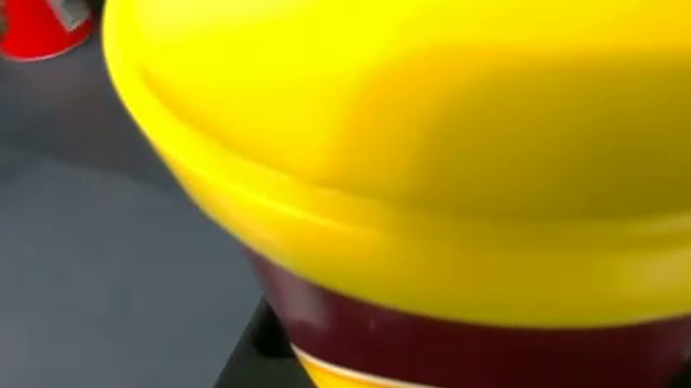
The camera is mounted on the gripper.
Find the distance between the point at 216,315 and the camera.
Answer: 27 cm.
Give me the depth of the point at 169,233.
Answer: 30 cm.
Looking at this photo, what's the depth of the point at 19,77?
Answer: 39 cm.
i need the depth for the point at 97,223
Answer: 31 cm.
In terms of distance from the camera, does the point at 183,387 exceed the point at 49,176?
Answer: No.
